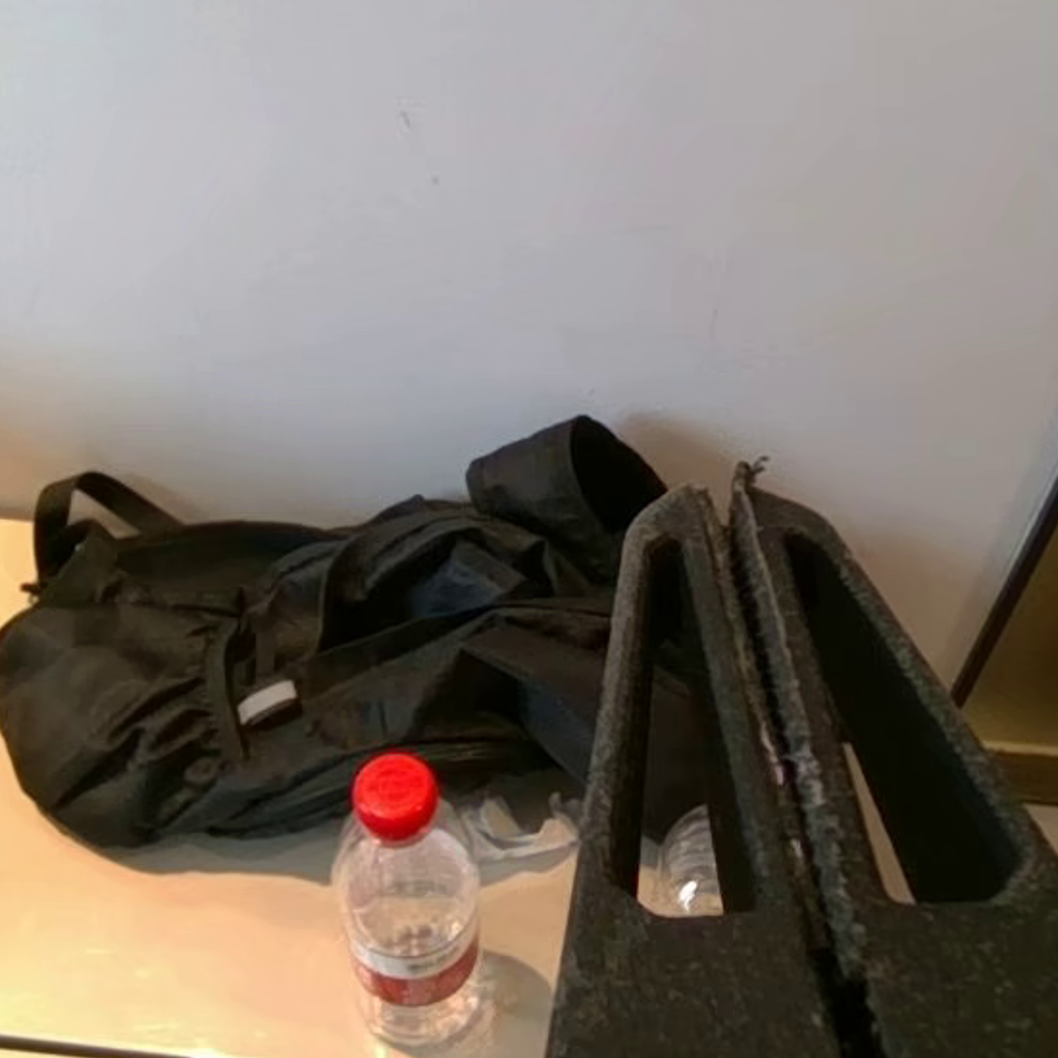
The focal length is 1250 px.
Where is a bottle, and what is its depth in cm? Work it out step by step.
Location: (406, 876)
Opposite edges: (344, 913), (477, 883)
Apparent size = sqrt((477 - 344)^2 + (913 - 883)^2) = 136 px
Real size: about 6.1 cm
Distance = focal length * real size / apparent size = 1250 * 6.1 / 136 = 56.1 cm
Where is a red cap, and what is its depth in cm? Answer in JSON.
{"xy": [399, 785], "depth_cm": 51.2}
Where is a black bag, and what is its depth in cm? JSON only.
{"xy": [235, 654], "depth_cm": 74.3}
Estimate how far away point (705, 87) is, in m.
0.619
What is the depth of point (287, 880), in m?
0.729
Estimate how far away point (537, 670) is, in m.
0.664
